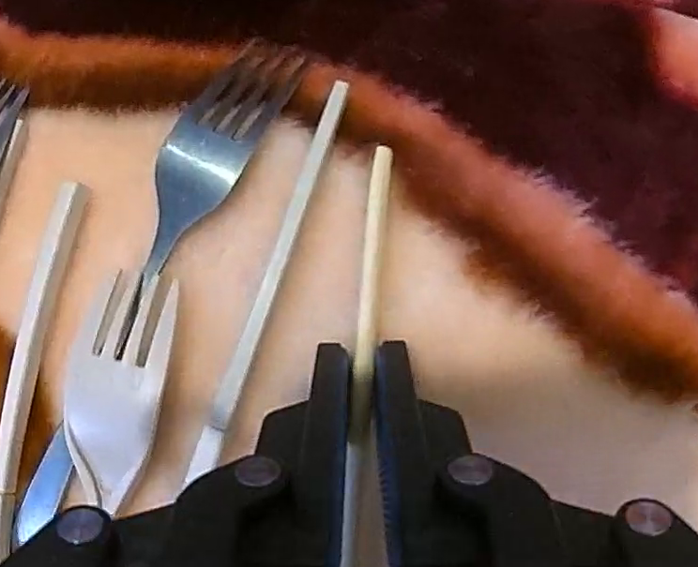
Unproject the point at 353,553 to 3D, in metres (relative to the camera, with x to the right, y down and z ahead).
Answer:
(0.001, 0.060, 0.117)

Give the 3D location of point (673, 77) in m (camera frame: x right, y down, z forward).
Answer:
(0.083, -0.050, 0.123)

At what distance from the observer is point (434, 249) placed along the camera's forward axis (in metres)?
0.128

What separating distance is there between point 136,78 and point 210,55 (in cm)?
2.4

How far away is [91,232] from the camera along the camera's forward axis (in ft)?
0.476

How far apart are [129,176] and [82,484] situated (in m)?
0.083

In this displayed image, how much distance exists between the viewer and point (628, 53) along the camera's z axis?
12.7cm

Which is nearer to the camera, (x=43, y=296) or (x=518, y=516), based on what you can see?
(x=518, y=516)

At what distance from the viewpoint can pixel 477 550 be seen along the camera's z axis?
0.069m

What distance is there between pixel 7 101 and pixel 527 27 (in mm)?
162

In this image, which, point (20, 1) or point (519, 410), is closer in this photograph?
point (519, 410)

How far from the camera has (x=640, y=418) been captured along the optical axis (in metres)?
0.113

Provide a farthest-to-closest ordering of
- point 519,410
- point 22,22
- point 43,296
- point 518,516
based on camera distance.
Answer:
point 22,22, point 43,296, point 519,410, point 518,516

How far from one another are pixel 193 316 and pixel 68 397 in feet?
0.126

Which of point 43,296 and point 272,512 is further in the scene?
point 43,296

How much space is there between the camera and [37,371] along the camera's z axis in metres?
0.140

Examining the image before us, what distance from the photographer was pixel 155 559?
0.201 feet

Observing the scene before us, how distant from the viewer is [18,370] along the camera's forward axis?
0.135m

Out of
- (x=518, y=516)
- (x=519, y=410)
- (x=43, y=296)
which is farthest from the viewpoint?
(x=43, y=296)

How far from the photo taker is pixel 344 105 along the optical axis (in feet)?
0.449

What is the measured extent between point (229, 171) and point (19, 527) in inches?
4.56

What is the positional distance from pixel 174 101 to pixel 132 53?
26 millimetres

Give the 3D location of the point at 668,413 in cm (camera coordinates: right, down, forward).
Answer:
(7.0, 3.1, 11.2)
